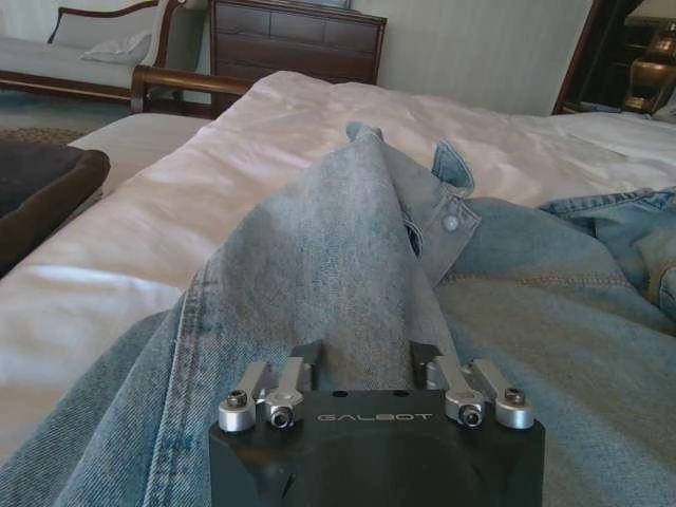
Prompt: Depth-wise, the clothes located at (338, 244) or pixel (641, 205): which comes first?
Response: the clothes located at (338, 244)

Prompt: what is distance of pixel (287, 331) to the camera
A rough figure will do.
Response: 0.24 m

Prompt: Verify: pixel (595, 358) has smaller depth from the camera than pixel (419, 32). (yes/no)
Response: yes

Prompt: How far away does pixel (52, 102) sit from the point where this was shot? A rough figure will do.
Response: 3.09 m

